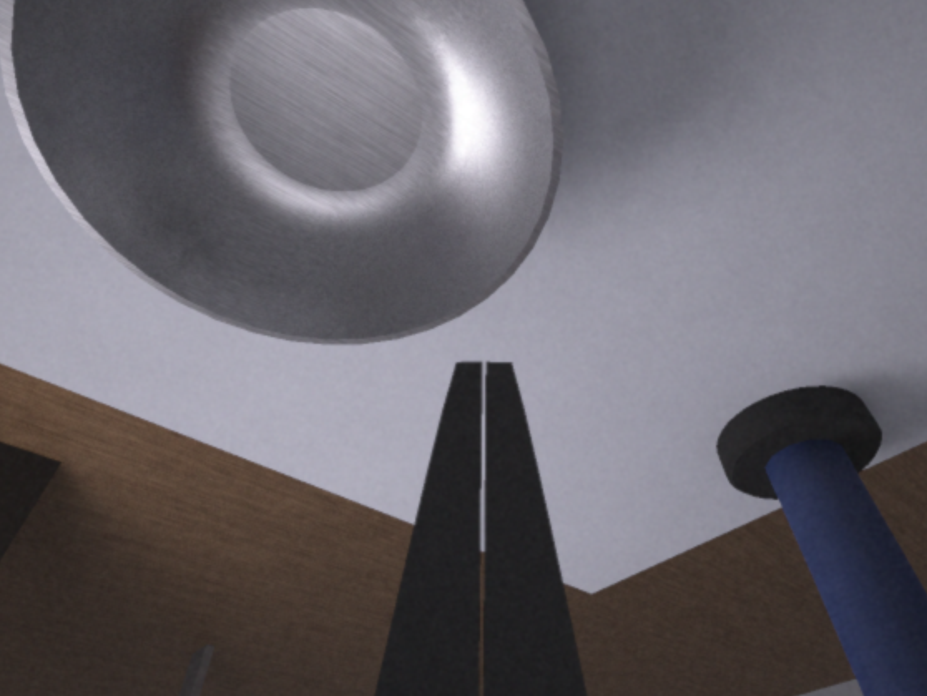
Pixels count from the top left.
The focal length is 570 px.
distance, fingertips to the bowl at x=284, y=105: 12.7 centimetres
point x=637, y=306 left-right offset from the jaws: right: 7.2 centimetres
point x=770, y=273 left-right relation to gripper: right
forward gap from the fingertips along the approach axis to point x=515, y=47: 7.5 centimetres
